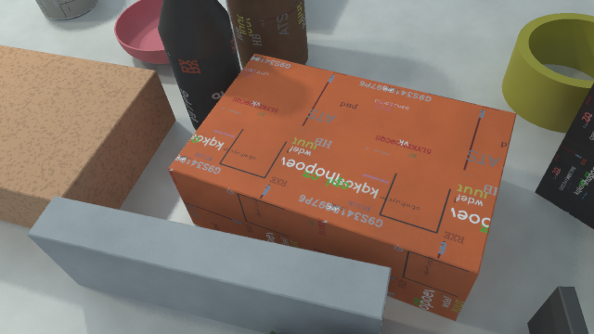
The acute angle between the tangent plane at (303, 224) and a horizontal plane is 90°.
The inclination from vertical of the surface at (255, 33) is 0°.
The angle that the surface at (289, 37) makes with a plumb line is 0°.
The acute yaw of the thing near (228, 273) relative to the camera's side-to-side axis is 16°.
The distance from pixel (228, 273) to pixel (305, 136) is 4.1in.
